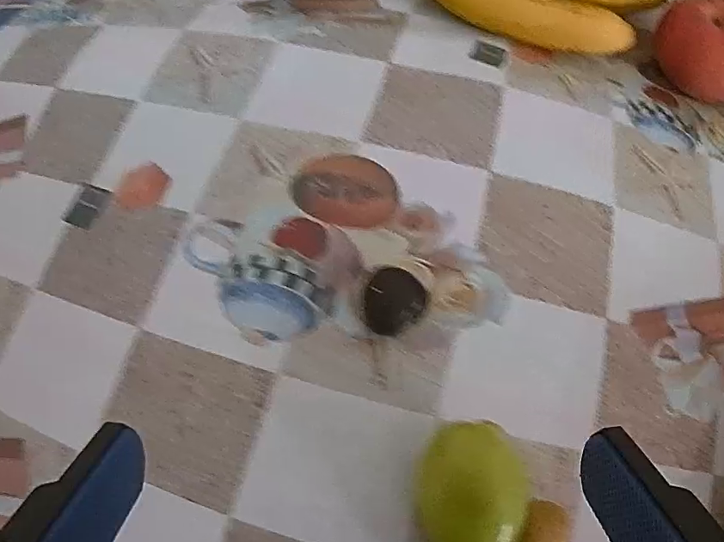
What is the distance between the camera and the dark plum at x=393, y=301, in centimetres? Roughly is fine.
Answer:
20 cm.
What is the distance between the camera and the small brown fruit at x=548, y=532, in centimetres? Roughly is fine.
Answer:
16 cm.
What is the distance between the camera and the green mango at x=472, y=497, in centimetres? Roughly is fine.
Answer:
16 cm.
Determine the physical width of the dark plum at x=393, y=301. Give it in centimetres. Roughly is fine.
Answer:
3 cm.
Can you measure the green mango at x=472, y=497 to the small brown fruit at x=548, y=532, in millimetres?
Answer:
37 mm.
